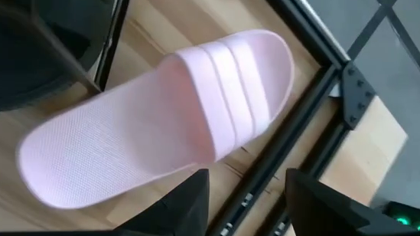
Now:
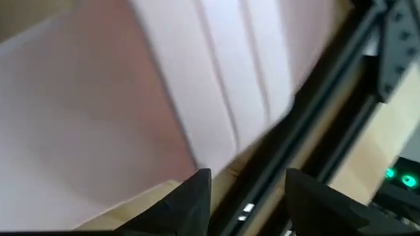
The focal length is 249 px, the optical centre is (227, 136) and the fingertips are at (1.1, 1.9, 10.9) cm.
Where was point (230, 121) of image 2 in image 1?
[232, 124]
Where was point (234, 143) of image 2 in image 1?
[232, 137]
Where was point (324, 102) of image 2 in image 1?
[301, 126]
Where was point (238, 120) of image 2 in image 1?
[236, 123]
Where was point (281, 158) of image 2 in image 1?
[271, 164]
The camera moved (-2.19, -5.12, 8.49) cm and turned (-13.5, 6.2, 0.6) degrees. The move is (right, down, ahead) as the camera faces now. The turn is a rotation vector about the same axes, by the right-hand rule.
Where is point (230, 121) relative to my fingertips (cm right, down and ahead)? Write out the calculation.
In image 1: (232, 124)
Lens distortion: small
Corrected for the turn = (232, 124) rotated by (13.5, -6.2, -0.6) degrees = (204, 63)
Parallax in y = 63 - 121 = -58 px
Pixels from centre = 63 - 136 = -73 px
Depth = (focal length × move down - pixels from centre × move ahead) / parallax = (249 × (-5.12) - (-73) × 8.49) / (-58) = (-1274.88 - (-619.77)) / (-58) = -655.11 / (-58) = 11.3 cm
Right of the camera = (x - centre x) × depth / focal length = (230 - 227) × 11.3 / 249 = 0.1 cm
Down from the camera = (y - centre y) × depth / focal length = (121 - 136) × 11.3 / 249 = -0.7 cm
From the fingertips = (right, down, depth) - fingertips = (0.1, -0.7, 11.3) - (1.1, 1.9, 10.9) = (-1.0, -2.6, 0.4) cm
Is that point where the fingertips would close? no
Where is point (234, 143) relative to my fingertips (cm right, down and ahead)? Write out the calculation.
In image 1: (232, 137)
Lens distortion: small
Corrected for the turn = (232, 137) rotated by (13.5, -6.2, -0.6) degrees = (204, 77)
Parallax in y = 77 - 143 = -66 px
Pixels from centre = 77 - 136 = -59 px
Depth = (focal length × move down - pixels from centre × move ahead) / parallax = (249 × (-5.12) - (-59) × 8.49) / (-66) = (-1274.88 - (-500.91)) / (-66) = -773.97 / (-66) = 11.7 cm
Right of the camera = (x - centre x) × depth / focal length = (234 - 227) × 11.7 / 249 = 0.3 cm
Down from the camera = (y - centre y) × depth / focal length = (143 - 136) × 11.7 / 249 = 0.3 cm
From the fingertips = (right, down, depth) - fingertips = (0.3, 0.3, 11.7) - (1.1, 1.9, 10.9) = (-0.8, -1.6, 0.8) cm
Is that point where the fingertips would close? maybe
